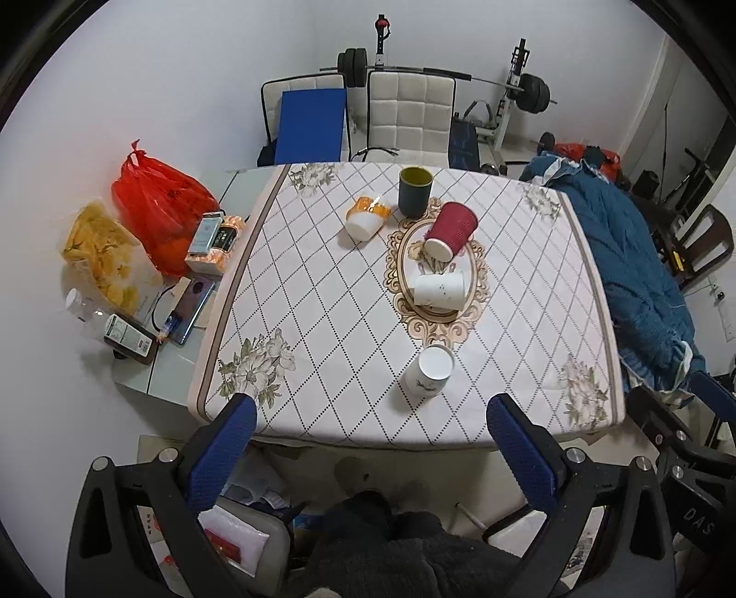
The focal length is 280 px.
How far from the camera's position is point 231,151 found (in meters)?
0.90

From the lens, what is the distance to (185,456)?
6.6 cm

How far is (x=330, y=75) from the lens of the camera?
3.054 ft

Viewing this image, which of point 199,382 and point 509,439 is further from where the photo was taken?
point 199,382

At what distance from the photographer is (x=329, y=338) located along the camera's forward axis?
500mm

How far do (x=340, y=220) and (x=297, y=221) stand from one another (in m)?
0.10

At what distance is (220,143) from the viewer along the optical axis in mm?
812

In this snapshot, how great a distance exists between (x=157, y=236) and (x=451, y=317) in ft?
2.18

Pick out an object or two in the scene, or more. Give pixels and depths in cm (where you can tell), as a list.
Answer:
- orange-and-white cup (367, 216): 54.5 cm
- blue blanket (630, 258)
- red cup (450, 230): 52.1 cm
- white cup (430, 376): 37.8 cm
- dark cup (415, 191): 54.2 cm

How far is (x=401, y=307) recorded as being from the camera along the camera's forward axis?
0.53 metres

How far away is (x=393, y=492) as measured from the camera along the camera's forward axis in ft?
3.18

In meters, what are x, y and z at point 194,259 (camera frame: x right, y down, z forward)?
(-0.384, -0.117, 0.528)

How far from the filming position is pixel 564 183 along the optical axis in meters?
1.32

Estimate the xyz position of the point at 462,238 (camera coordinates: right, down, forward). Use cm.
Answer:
(18.4, -14.6, 53.0)

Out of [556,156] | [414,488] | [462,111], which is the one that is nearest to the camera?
[414,488]

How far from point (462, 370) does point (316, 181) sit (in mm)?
593

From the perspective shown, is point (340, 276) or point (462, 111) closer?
point (340, 276)

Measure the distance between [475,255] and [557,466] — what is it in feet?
1.87
